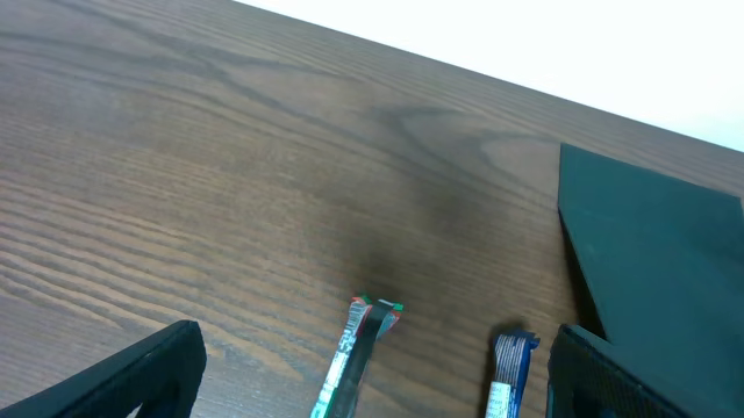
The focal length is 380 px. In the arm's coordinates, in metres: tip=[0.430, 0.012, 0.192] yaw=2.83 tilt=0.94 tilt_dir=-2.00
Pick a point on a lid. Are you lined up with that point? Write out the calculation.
Lid: pixel (664, 256)
Where the gripper would land if it went straight down: (332, 378)
Offset right in the image ≈ 0.302 m
Offset up in the image ≈ 0.107 m
Image right, in the arm's axes = (cos(yaw), sin(yaw)) = (cos(2.83), sin(2.83)) = (-0.952, 0.307)
Image up, in the arm's axes = (-sin(yaw), cos(yaw)) = (-0.307, -0.952)
Move = offset right · image right + offset up · image up = 0.302 · (-0.952, 0.307) + 0.107 · (-0.307, -0.952) = (-0.320, -0.009) m
New position = tip + move = (0.430, 0.012) + (-0.320, -0.009) = (0.110, 0.003) m
Distance to move = √((-0.320)² + (-0.009)²) = 0.320 m
Lined up (within 0.02 m)? 0.320 ≥ 0.02, so no
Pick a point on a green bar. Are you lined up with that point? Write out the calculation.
Green bar: pixel (352, 362)
Where the gripper would land if it went straight down: (332, 378)
Offset right in the image ≈ 0.013 m
Offset up in the image ≈ 0.009 m
Image right, in the arm's axes = (cos(yaw), sin(yaw)) = (cos(2.83), sin(2.83)) = (-0.952, 0.307)
Image up, in the arm's axes = (-sin(yaw), cos(yaw)) = (-0.307, -0.952)
Move = offset right · image right + offset up · image up = 0.013 · (-0.952, 0.307) + 0.009 · (-0.307, -0.952) = (-0.015, -0.005) m
New position = tip + move = (0.430, 0.012) + (-0.015, -0.005) = (0.415, 0.007) m
Distance to move = √((-0.015)² + (-0.005)²) = 0.016 m
Lined up (within 0.02 m)? 0.016 < 0.02, so yes
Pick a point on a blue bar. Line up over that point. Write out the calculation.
Blue bar: pixel (508, 377)
Where the gripper would land if it went straight down: (332, 378)
Offset right in the image ≈ 0.121 m
Offset up in the image ≈ 0.001 m
Image right, in the arm's axes = (cos(yaw), sin(yaw)) = (cos(2.83), sin(2.83)) = (-0.952, 0.307)
Image up, in the arm's axes = (-sin(yaw), cos(yaw)) = (-0.307, -0.952)
Move = offset right · image right + offset up · image up = 0.121 · (-0.952, 0.307) + 0.001 · (-0.307, -0.952) = (-0.115, 0.036) m
New position = tip + move = (0.430, 0.012) + (-0.115, 0.036) = (0.315, 0.048) m
Distance to move = √((-0.115)² + 0.036²) = 0.121 m
Lined up before the move (within 0.02 m)? 0.121 ≥ 0.02, so no
